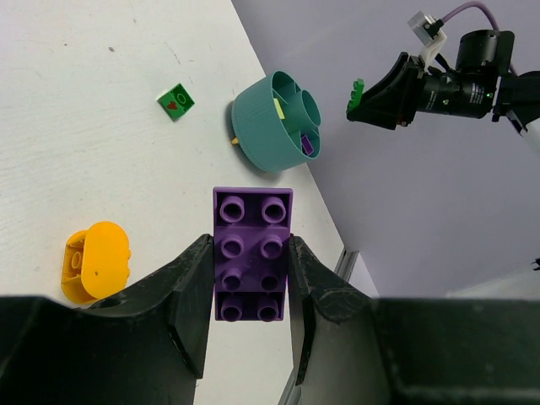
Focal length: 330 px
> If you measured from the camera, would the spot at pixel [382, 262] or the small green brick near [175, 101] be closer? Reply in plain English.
Of the two, the spot at pixel [382, 262] and the small green brick near [175, 101], the one nearest the camera is the small green brick near [175, 101].
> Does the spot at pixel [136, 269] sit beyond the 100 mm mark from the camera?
Yes
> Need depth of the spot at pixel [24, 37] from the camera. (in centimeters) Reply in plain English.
The range from the camera to the spot at pixel [24, 37] is 29.2 cm.
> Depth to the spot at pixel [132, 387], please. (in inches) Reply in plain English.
Seen from the camera, the spot at pixel [132, 387] lies at a depth of 2.5 in.
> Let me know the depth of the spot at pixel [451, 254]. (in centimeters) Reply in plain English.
The spot at pixel [451, 254] is at a depth of 75.7 cm.
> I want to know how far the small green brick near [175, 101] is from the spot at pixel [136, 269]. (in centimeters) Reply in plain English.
The segment joining the small green brick near [175, 101] and the spot at pixel [136, 269] has a length of 20.9 cm.
